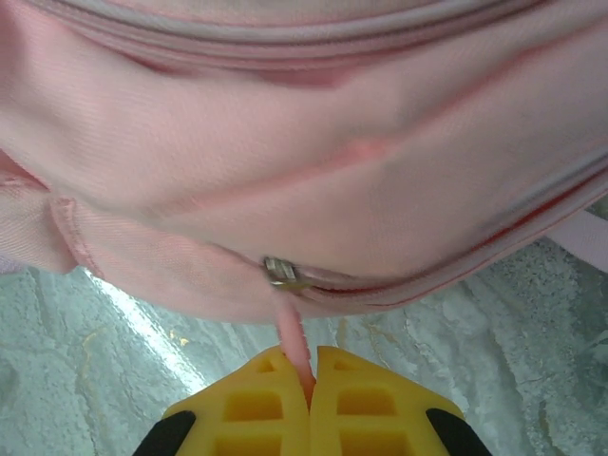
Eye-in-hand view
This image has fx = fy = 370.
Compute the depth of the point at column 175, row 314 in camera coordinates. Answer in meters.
0.203 m.
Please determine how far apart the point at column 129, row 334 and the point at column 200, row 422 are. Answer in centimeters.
16.7 cm.
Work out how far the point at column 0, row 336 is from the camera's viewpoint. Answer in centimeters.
21.1 cm.
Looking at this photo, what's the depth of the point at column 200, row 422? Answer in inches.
2.4 in.
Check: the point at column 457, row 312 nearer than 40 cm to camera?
Yes.
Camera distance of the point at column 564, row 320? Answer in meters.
0.183 m.
